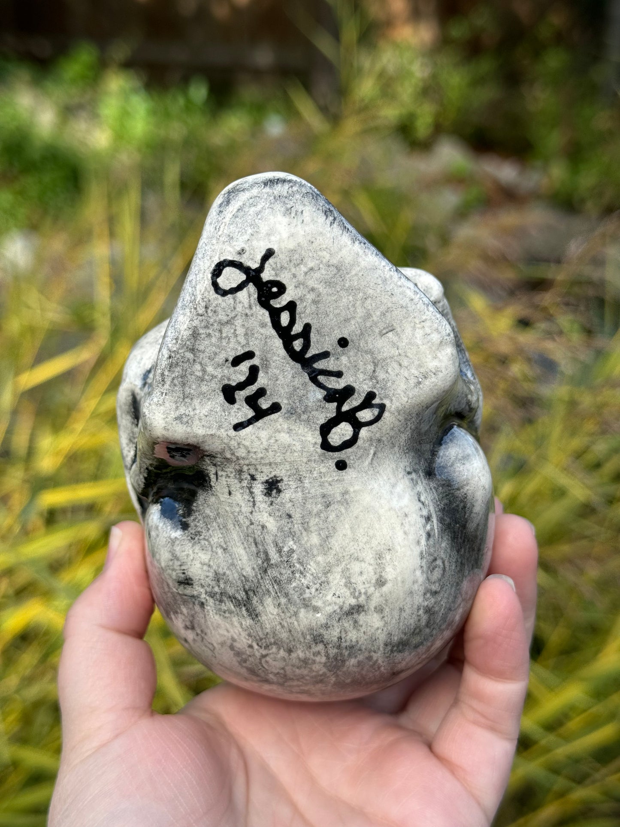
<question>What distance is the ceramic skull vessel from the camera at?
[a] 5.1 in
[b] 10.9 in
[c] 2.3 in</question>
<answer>[b]</answer>
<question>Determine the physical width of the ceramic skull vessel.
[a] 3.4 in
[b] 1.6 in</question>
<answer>[a]</answer>
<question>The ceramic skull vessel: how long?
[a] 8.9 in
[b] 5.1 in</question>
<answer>[b]</answer>
